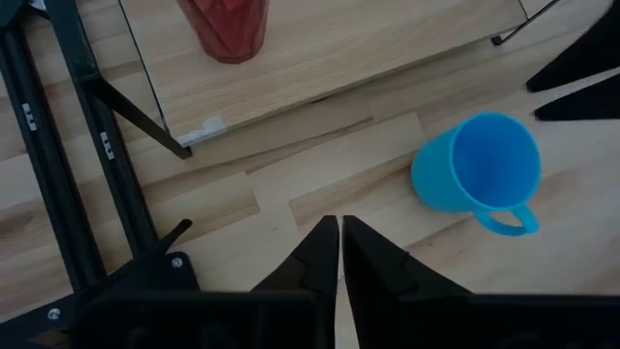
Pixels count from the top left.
Out of the point at column 601, row 138 and the point at column 127, row 187, closest to the camera is the point at column 127, row 187.
